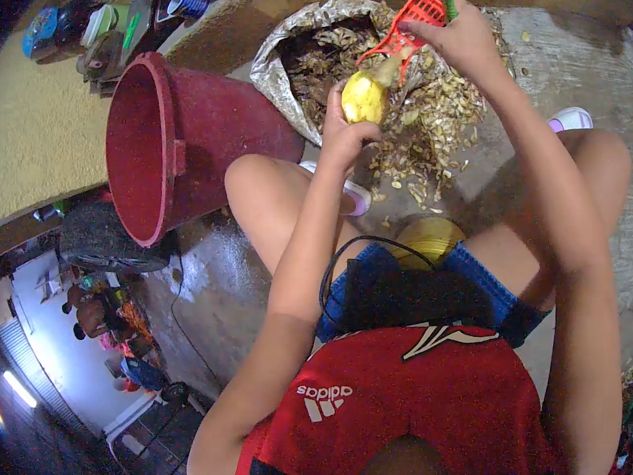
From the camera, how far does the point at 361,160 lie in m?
0.736

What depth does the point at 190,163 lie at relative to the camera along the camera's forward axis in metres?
1.077

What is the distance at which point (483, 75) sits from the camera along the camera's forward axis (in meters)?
0.155

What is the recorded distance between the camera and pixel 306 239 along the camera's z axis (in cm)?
32.9

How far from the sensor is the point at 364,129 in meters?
0.279

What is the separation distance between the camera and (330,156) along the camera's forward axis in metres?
0.295

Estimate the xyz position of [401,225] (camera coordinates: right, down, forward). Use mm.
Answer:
(264, -36, 754)

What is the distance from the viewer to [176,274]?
1.422 m

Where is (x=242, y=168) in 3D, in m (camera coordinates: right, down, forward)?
(-0.119, -0.107, 0.378)

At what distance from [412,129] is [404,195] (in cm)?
19.8

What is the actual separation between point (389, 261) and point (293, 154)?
17.36 inches

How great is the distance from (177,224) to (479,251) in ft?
4.725

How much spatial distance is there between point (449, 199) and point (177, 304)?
5.784 ft

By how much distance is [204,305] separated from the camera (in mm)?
1397

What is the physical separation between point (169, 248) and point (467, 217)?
5.055 ft

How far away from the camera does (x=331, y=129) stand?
0.304 m

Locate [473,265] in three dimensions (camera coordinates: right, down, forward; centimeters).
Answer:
(22.5, 4.2, 31.3)

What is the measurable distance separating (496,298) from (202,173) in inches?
46.53
